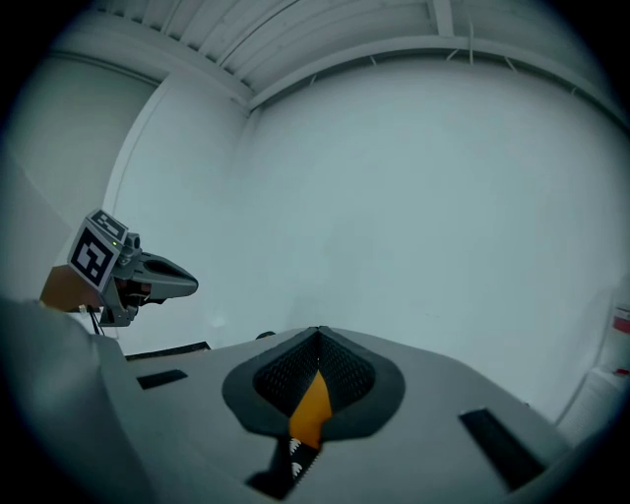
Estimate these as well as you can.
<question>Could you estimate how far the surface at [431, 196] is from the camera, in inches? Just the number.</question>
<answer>19.0</answer>
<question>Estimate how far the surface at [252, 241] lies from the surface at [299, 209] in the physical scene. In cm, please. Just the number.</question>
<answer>42.0</answer>
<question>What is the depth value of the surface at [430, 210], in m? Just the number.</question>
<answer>0.485</answer>
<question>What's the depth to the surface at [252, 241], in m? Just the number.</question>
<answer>0.967</answer>
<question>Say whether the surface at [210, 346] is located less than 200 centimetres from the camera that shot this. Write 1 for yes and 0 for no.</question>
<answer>1</answer>
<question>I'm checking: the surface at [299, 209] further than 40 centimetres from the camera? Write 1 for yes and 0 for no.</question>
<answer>1</answer>
